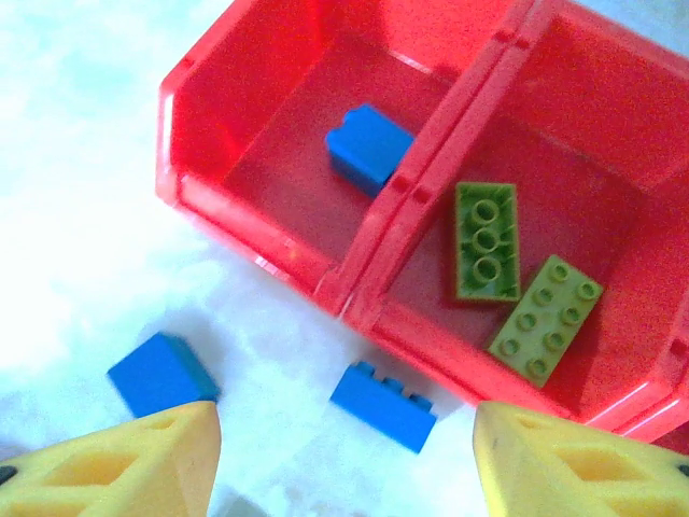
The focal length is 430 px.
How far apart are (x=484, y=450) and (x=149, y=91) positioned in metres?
0.294

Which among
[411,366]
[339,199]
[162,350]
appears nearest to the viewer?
[162,350]

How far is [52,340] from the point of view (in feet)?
0.785

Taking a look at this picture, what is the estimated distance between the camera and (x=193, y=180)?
21.3cm

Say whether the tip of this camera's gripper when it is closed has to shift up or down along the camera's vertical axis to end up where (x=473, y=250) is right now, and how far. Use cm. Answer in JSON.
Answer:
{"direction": "up", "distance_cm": 4.2}

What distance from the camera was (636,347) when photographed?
172 mm

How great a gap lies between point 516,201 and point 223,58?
17.9 cm

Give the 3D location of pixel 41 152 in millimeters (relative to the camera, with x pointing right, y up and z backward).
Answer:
(-196, 71, -270)

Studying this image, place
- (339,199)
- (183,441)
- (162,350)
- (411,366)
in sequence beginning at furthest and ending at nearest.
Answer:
(339,199) > (411,366) > (162,350) > (183,441)

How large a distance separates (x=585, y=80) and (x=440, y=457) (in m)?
0.207

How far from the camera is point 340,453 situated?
221mm

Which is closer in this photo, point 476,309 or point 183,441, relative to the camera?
point 183,441

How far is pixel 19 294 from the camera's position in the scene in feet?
0.809

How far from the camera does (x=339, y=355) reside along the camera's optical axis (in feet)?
0.769

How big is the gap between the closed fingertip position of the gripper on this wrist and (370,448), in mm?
143

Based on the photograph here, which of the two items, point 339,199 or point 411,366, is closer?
point 411,366

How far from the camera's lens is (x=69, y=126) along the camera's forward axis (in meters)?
0.275

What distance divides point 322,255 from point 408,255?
50 millimetres

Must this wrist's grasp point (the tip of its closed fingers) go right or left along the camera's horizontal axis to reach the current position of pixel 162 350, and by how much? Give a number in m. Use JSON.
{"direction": "left", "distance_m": 0.090}

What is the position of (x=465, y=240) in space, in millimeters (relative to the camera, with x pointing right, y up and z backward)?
(65, 12, -226)

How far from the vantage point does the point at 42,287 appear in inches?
9.74

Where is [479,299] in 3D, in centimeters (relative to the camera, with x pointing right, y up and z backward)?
(7.0, -1.9, -21.9)

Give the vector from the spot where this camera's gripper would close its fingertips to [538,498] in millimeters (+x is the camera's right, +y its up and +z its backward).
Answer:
(30, -2, 27)

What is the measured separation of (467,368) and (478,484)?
0.232ft

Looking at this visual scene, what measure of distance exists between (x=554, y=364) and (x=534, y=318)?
0.080 feet

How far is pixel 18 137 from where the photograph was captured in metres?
0.273

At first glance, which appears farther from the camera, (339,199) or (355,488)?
(339,199)
